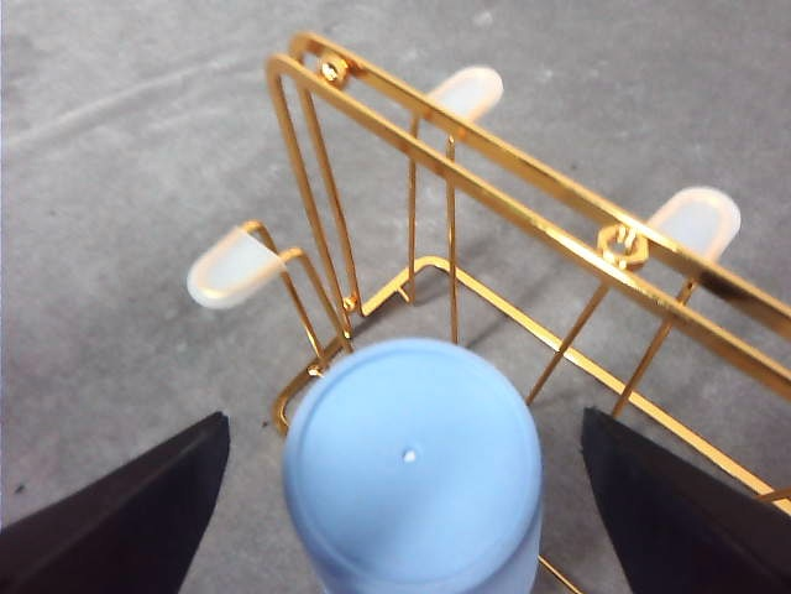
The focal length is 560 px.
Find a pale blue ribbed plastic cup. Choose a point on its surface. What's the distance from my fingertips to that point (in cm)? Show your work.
Where the fingertips would meet: pixel (409, 429), depth ≈ 12.3 cm
Pale blue ribbed plastic cup: pixel (413, 457), depth ≈ 11.9 cm
Ahead = object depth − fingertip depth = 11.9 − 12.3 = -0.4 cm
Right of the fingertips ≈ 0.1 cm
Down from the fingertips ≈ 0.5 cm
Straight-line distance = √(ahead² + right² + down²) = √((-0.4)² + 0.1² + 0.5²) = 0.6 cm
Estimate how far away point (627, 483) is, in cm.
10.1
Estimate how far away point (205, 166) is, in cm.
37.5
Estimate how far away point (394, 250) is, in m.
0.328
